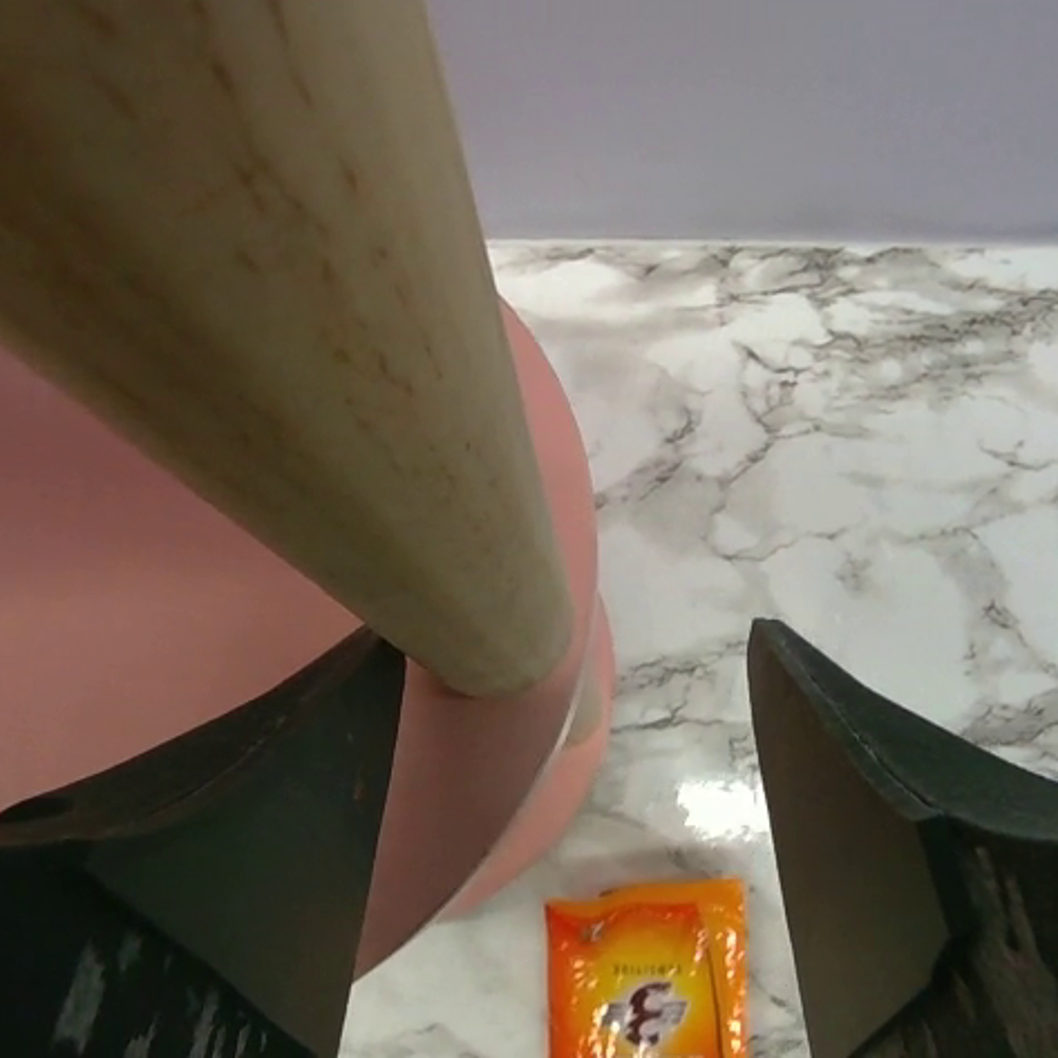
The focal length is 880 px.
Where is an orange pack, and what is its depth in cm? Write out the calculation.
Location: (643, 958)
Endpoints: (549, 968), (745, 968)
Apparent span = 745 − 549 = 196 px
Real span ≈ 6.9 cm
Depth = focal length × real span ÷ apparent span = 880 × 6.9 ÷ 196 = 31.0 cm
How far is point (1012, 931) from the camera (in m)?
0.053
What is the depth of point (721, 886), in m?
0.312
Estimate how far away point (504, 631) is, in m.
0.135
